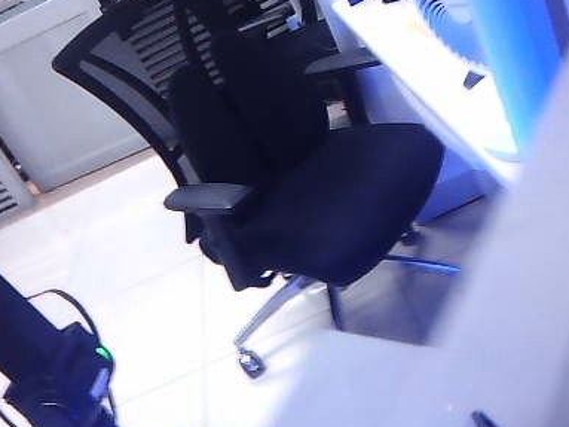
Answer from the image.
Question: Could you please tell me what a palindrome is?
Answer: A palindrome is a word or phrase that reads the same forwards and backwards, such as "level".

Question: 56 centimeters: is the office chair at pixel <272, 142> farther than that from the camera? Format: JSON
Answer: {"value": true}

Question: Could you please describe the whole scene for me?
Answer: The photo shows a tilted, slightly blurry view of an indoor space with a pale floor. A black seat with armrests and a mesh back stands beside a white desk, which has a blue object on it. Dark equipment with a small green light is at the lower left, and pale, out-of-focus shapes fill the lower right.

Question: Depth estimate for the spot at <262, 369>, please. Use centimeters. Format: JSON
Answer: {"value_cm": 138}

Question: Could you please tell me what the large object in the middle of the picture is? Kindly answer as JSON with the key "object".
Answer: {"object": "office chair"}

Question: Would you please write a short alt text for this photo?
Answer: A tilted view of a black office chair beside a white desk on a pale tiled floor.

